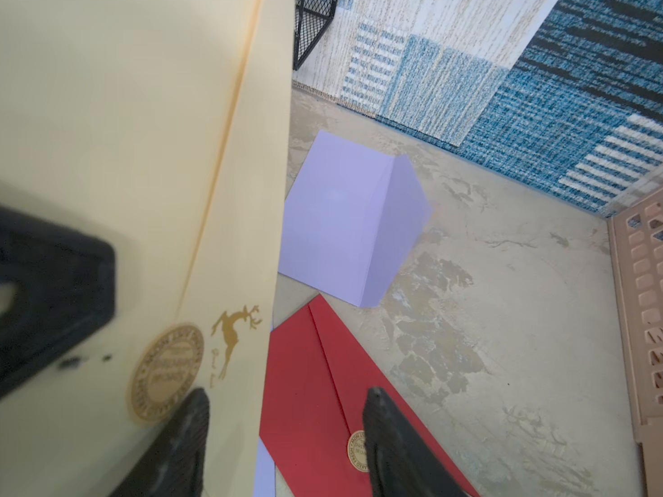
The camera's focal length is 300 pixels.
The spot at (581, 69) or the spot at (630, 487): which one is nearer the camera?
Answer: The spot at (630, 487) is closest.
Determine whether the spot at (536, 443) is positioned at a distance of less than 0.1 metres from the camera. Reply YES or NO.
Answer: NO
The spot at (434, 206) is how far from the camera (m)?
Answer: It's 0.407 metres away.
